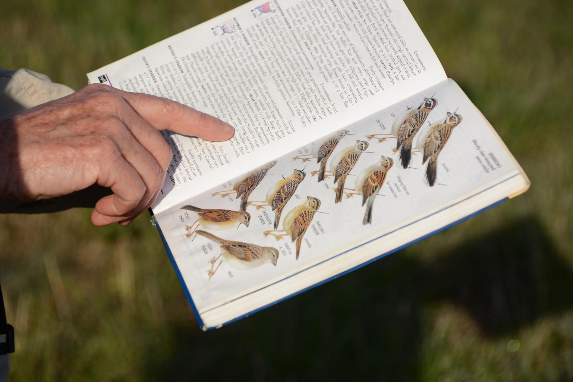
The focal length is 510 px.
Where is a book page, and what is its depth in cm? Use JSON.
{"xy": [336, 203], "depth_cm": 28.3}
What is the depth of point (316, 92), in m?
0.31
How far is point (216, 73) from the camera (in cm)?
32.5
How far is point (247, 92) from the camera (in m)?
0.32
